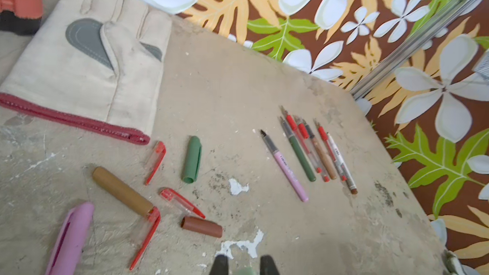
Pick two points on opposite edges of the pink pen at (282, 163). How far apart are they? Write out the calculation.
True size ~ 12.2 cm
Edges: (261, 130), (306, 201)
Size in the image = sqrt((306 - 261)**2 + (201 - 130)**2) = 84 px
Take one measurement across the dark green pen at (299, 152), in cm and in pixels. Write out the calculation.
True size ~ 12.1 cm
Edges: (281, 117), (314, 181)
Size in the image = sqrt((314 - 281)**2 + (181 - 117)**2) = 72 px
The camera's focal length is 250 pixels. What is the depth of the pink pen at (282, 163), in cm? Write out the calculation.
Depth = focal length * true size / size in the image = 250 * 12.2 / 84 = 36.3 cm
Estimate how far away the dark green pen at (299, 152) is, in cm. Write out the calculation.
Depth = focal length * true size / size in the image = 250 * 12.1 / 72 = 42.0 cm
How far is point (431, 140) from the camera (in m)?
0.673
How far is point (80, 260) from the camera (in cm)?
18.6
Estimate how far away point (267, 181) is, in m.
0.348
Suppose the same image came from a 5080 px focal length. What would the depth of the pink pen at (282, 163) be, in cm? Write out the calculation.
Depth = focal length * true size / size in the image = 5080 * 12.2 / 84 = 737.8 cm
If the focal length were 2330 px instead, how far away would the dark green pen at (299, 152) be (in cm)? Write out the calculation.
Depth = focal length * true size / size in the image = 2330 * 12.1 / 72 = 391.6 cm
